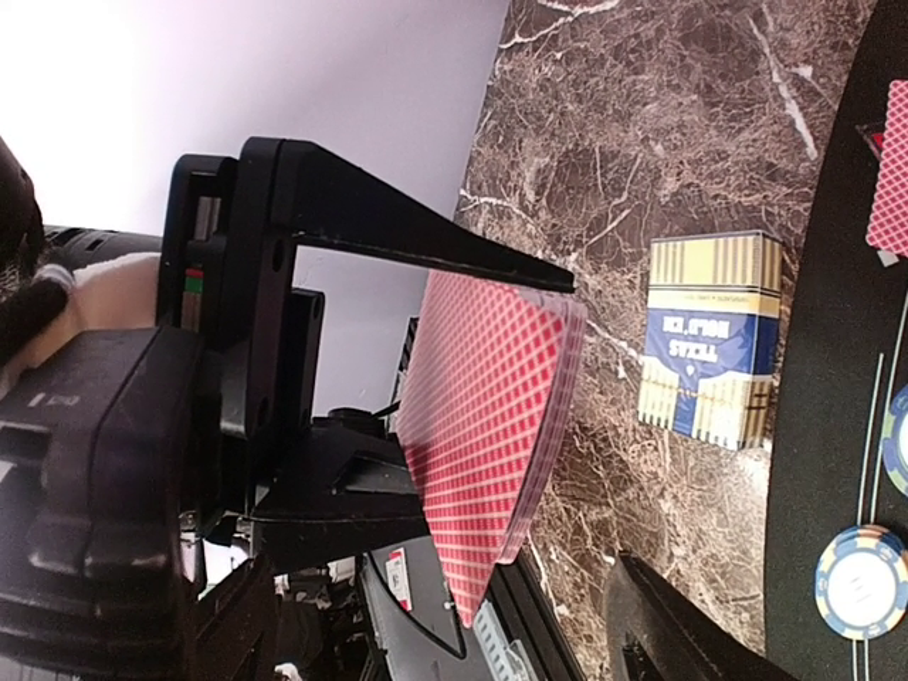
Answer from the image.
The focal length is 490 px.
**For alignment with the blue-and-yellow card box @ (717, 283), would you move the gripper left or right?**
Right, as far as I can tell.

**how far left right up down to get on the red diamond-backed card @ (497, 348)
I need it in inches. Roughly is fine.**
Adjust 0 in right and 2 in up.

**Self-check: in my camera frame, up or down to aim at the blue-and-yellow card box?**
Up in the wrist-cam view.

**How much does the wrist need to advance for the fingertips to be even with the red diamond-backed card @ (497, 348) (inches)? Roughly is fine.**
Around 1 in to go.

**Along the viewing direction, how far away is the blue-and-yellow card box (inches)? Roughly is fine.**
Estimated at 7 in.

